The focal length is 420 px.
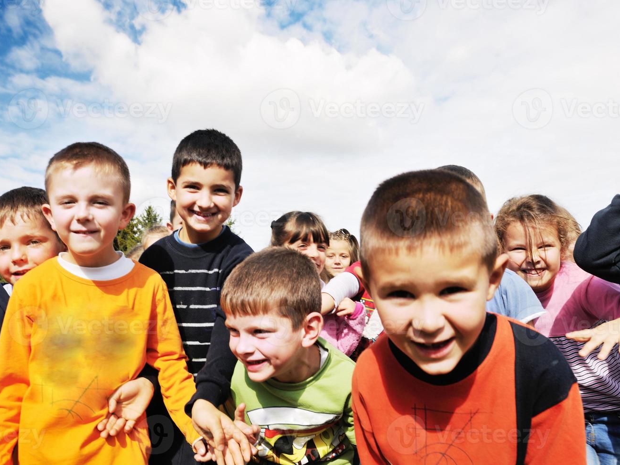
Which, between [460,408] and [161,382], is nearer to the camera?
[460,408]

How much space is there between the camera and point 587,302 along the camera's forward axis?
9.64ft

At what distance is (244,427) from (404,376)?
830 mm

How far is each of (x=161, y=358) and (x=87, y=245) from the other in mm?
780

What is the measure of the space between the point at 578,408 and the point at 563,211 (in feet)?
6.86

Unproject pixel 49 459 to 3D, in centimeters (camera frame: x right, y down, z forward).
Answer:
(-131, 114, 208)

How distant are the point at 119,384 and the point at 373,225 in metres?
1.68

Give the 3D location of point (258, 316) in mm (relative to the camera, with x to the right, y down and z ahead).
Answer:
(-283, 466, 2301)

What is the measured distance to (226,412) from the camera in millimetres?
2551

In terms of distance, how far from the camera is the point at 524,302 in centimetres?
267

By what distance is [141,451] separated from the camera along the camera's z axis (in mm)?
2350

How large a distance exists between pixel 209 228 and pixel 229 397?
1062mm

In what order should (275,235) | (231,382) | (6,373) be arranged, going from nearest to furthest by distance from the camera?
(6,373) < (231,382) < (275,235)

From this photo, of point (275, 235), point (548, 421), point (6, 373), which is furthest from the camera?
point (275, 235)

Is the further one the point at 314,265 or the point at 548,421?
the point at 314,265

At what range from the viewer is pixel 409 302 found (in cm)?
157

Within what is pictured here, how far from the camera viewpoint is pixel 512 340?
5.81 feet

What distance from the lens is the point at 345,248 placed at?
6.45 m

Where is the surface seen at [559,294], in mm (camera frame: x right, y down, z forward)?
(1822, 457, 3092)

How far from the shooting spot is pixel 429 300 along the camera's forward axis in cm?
153

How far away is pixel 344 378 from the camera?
244 centimetres

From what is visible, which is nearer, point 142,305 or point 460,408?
point 460,408

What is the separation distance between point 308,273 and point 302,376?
611 mm
